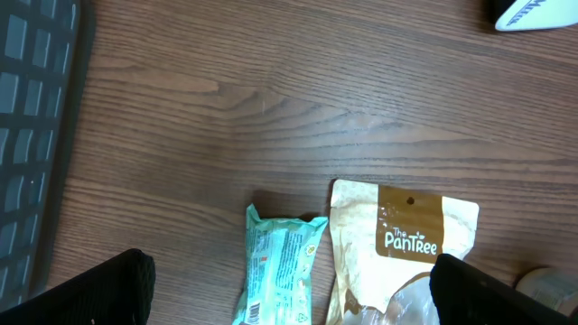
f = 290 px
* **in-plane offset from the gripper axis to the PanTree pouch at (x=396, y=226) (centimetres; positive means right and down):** 10.0, 10.1
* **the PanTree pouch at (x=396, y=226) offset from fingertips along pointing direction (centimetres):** 15.0
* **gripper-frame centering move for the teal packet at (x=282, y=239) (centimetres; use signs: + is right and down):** -0.7, 10.8
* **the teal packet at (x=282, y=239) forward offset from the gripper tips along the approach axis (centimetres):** 13.9
